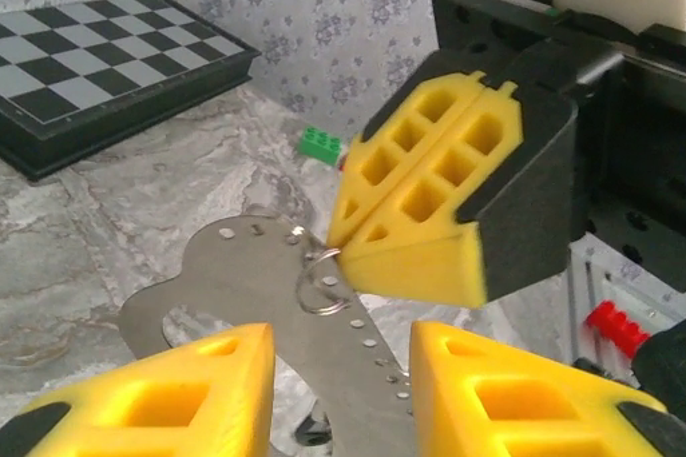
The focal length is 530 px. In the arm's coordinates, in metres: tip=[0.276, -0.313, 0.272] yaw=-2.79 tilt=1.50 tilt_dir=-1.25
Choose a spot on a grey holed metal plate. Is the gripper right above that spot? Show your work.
Grey holed metal plate: at (244, 261)
Where the gripper would land: below the image
Offset right in the image ≈ -0.016 m
Offset up in the image ≈ 0.047 m
Image right, in the arm's axes = (cos(yaw), sin(yaw)) = (cos(-2.79), sin(-2.79)) = (-0.939, -0.344)
Image up, in the arm's axes = (-sin(yaw), cos(yaw)) = (0.344, -0.939)
Move = offset right × image right + offset up × image up = -0.016 × (-0.939, -0.344) + 0.047 × (0.344, -0.939) = (0.031, -0.039) m
New position = tip + move = (0.276, -0.313) + (0.031, -0.039) = (0.307, -0.352) m
Distance to move = √(0.031² + (-0.039)²) = 0.050 m
Lined up (within 0.02 m)? 0.050 ≥ 0.02, so no
